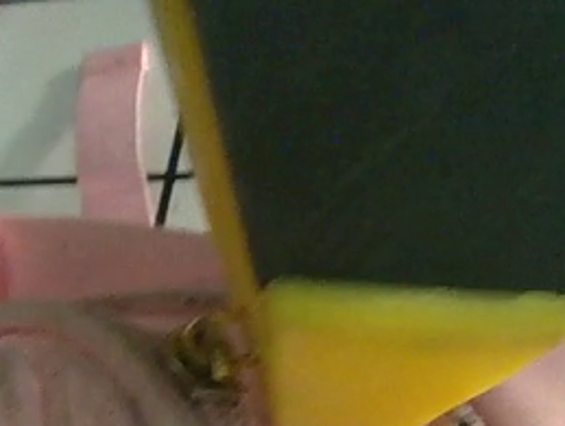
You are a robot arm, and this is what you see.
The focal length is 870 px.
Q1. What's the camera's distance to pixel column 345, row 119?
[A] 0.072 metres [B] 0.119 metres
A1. A

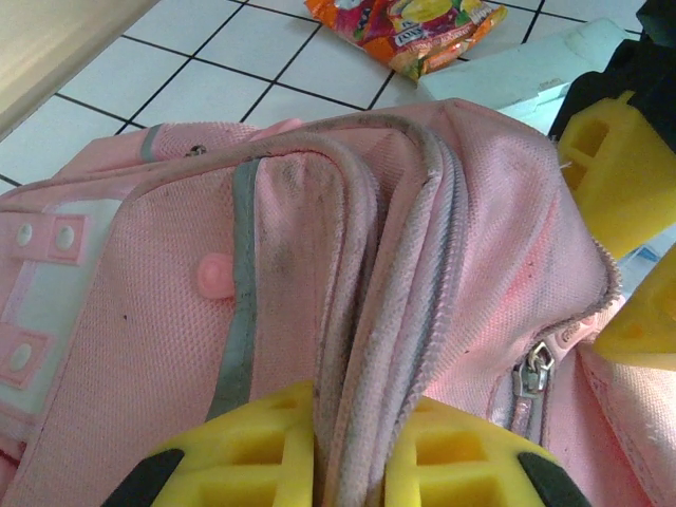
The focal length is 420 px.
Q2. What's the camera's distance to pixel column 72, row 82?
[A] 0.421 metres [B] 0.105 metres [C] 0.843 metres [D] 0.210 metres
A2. A

